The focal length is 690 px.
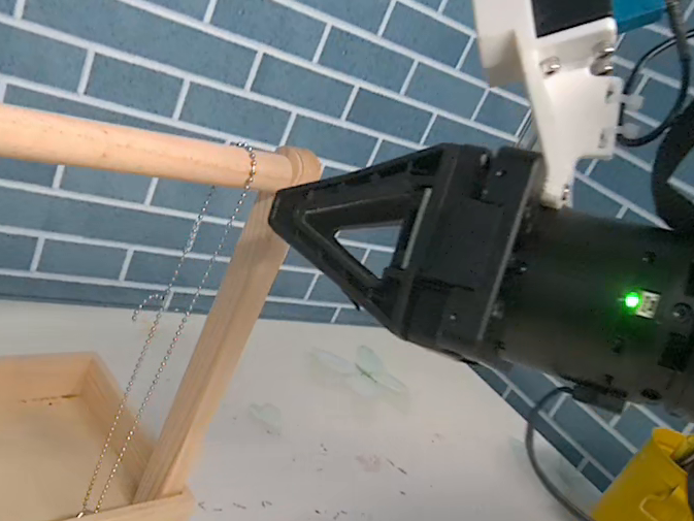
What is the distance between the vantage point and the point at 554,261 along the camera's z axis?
0.23 m

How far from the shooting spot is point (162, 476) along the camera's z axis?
1.345 ft

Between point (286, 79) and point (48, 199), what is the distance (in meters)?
0.25

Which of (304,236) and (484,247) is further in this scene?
(304,236)

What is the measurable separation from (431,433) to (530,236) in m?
0.51

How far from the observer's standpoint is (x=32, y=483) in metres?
0.41

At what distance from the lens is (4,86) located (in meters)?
0.51

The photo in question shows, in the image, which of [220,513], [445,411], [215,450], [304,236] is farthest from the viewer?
[445,411]

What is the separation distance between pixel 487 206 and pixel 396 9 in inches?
21.18

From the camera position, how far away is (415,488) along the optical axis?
61.5cm

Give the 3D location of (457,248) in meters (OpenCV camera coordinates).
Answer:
(0.032, -0.002, 0.228)

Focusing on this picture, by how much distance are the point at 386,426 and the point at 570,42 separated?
476 mm

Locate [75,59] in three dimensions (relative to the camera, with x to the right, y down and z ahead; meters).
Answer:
(-0.220, -0.149, 0.536)

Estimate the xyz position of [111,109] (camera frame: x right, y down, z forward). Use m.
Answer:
(-0.206, -0.119, 0.578)

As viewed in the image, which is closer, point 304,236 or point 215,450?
point 304,236

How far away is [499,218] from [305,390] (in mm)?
464

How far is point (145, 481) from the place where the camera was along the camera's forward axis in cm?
42.1

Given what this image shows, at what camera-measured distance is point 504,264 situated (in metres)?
0.22

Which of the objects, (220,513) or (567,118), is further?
(220,513)

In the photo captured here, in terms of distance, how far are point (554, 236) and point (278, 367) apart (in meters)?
0.47

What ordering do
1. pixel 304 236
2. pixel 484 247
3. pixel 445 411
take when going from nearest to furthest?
1. pixel 484 247
2. pixel 304 236
3. pixel 445 411

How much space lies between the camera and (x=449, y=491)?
0.64 metres

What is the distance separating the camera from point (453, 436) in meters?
0.72
